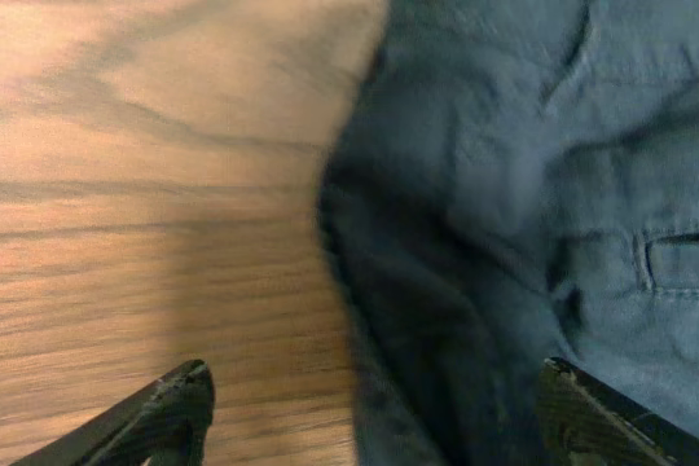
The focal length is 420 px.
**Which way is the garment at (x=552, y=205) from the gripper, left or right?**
right

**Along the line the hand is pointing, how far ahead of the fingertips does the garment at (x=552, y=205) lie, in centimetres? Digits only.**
7.0

